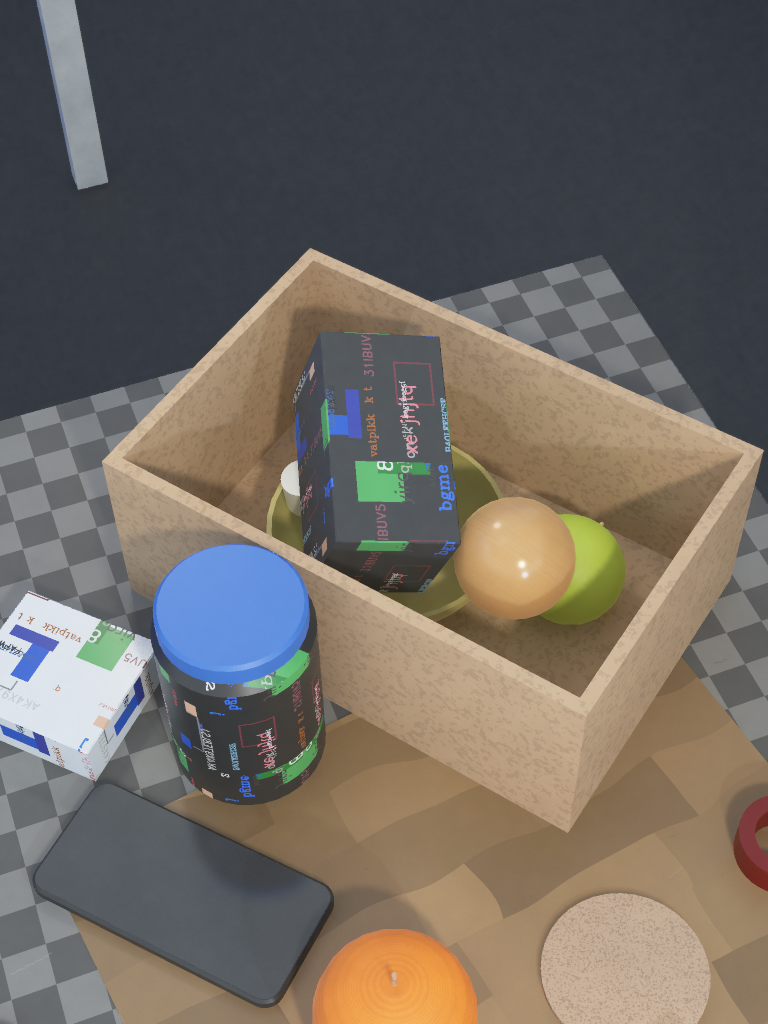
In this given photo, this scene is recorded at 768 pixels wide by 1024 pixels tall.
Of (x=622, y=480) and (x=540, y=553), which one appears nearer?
(x=540, y=553)

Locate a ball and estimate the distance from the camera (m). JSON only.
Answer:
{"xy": [515, 558], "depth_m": 0.874}

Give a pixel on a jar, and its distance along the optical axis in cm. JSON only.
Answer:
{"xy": [240, 673], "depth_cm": 80.6}

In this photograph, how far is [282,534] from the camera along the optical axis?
3.242 feet

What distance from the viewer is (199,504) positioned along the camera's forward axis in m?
0.89

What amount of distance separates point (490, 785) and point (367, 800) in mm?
68

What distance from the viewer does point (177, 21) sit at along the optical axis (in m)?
2.41

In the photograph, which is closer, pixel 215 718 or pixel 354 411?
pixel 215 718

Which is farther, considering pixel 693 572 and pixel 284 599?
pixel 693 572

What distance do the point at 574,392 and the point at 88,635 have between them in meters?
0.31

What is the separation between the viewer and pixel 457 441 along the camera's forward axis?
1046 mm

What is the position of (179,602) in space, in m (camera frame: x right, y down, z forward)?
(-0.102, 0.045, 0.827)

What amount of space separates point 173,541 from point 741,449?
316mm

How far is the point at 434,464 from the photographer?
90.3 centimetres

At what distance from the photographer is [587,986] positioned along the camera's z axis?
2.752 ft

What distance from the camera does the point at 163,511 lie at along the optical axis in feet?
2.97

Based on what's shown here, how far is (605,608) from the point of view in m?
0.95

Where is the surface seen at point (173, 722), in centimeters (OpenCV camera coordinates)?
(-11.0, 11.0, 87.0)

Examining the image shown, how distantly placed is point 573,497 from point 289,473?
0.580 feet
